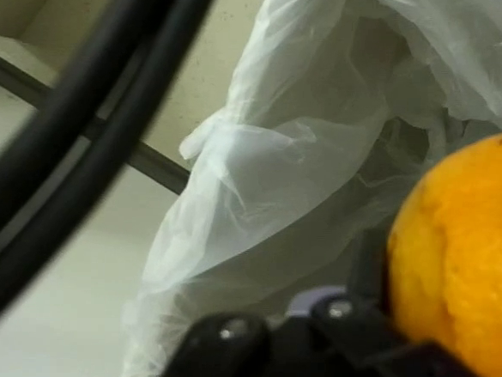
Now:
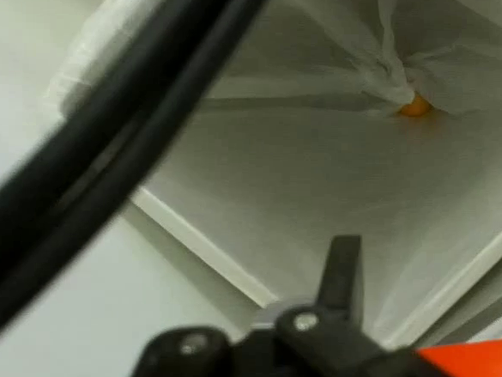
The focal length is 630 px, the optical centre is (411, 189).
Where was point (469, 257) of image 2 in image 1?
out of view
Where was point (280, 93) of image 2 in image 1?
hidden
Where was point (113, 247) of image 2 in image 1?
out of view
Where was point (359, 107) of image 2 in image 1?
hidden
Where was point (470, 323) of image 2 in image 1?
out of view
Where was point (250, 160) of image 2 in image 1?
hidden
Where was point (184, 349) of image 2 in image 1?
on the gripper
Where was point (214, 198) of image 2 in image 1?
out of view
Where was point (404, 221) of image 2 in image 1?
out of view
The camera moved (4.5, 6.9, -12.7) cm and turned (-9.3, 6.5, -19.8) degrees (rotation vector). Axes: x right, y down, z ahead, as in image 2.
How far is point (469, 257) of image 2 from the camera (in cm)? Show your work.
In image 1: out of view, so can't triangulate
Estimated depth ≈ 61.5 cm
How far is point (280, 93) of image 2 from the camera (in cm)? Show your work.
In image 1: hidden, so can't triangulate
Estimated depth ≈ 87.7 cm
